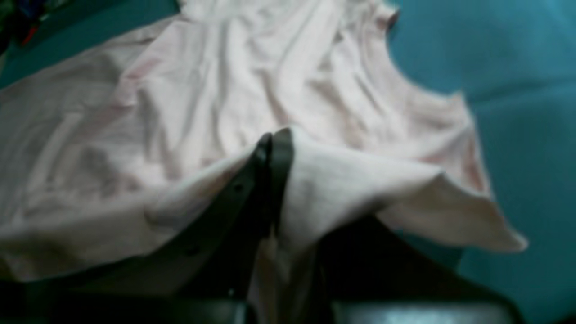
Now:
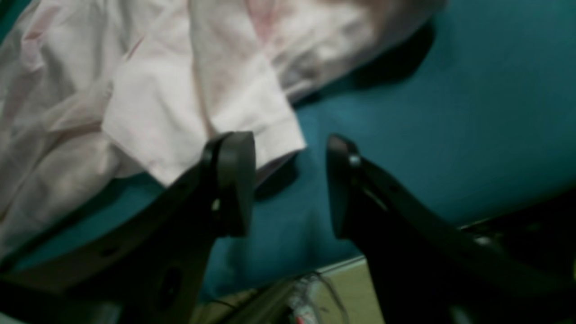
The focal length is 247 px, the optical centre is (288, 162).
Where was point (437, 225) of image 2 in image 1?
on the gripper
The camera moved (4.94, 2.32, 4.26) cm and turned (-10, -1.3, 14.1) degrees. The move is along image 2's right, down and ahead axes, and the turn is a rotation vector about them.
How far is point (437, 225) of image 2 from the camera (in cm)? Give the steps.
Match in image 1: it moves with the camera, so can't triangulate
Depth by eye ≈ 6.2 cm
